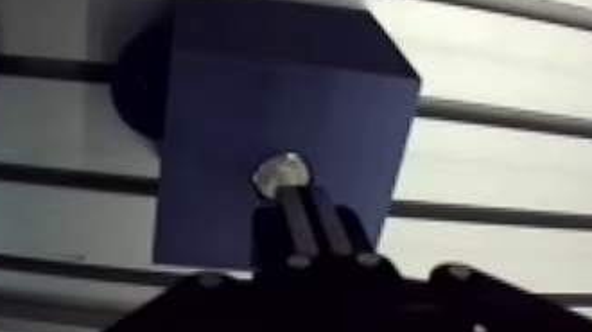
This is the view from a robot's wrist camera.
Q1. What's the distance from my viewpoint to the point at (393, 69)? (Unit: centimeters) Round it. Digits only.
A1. 21

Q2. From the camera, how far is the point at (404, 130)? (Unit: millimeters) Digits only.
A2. 210

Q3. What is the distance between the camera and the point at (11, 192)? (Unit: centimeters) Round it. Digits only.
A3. 28

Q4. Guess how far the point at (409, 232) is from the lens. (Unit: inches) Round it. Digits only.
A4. 13

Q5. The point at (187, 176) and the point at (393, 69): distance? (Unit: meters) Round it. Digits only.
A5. 0.07

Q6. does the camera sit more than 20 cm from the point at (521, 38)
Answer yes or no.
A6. yes

